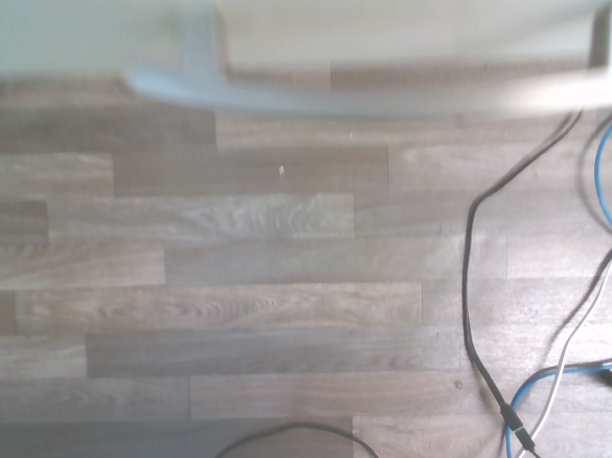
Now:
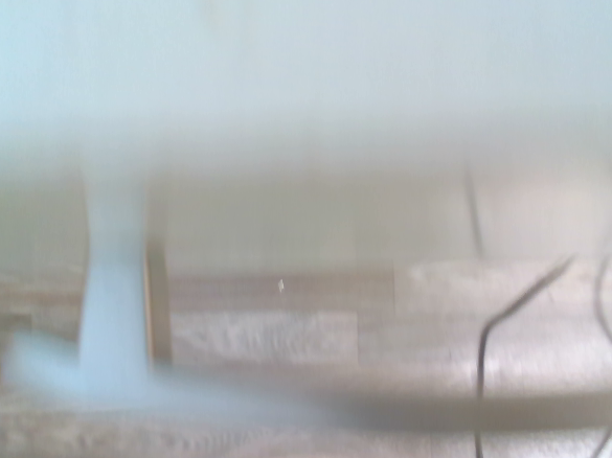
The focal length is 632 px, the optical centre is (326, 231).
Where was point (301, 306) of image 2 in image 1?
[301, 187]
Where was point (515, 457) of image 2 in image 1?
[498, 318]
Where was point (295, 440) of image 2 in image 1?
[298, 308]
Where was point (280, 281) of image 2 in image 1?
[281, 167]
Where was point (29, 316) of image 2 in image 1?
[45, 199]
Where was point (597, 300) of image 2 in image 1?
[579, 176]
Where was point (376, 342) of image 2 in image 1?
[371, 219]
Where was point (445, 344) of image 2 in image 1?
[435, 219]
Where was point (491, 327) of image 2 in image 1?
[479, 203]
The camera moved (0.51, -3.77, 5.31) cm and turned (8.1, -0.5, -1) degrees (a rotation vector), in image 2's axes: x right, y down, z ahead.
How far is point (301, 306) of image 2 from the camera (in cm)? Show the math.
In image 1: (301, 187)
Lens distortion: small
Without the rotation = (301, 187) rotated by (-8.1, 0.5, 1) degrees = (307, 276)
Shift in y = 276 - 306 = -30 px
Pixels from centre = 276 - 231 = 45 px
Depth = (focal length * move down - pixels from centre * move ahead) / shift = (632 * (-3.77) - 45 * 5.31) / (-30) = (-2382.64 - 238.95) / (-30) = -2621.59 / (-30) = 87.4 cm
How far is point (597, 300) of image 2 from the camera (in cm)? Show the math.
In image 1: (579, 176)
Lens distortion: small
Without the rotation = (579, 176) rotated by (-8.1, 0.5, 1) degrees = (585, 270)
Shift in y = 270 - 300 = -30 px
Pixels from centre = 270 - 231 = 39 px
Depth = (focal length * move down - pixels from centre * move ahead) / shift = (632 * (-3.77) - 39 * 5.31) / (-30) = (-2382.64 - 207.09) / (-30) = -2589.73 / (-30) = 86.3 cm
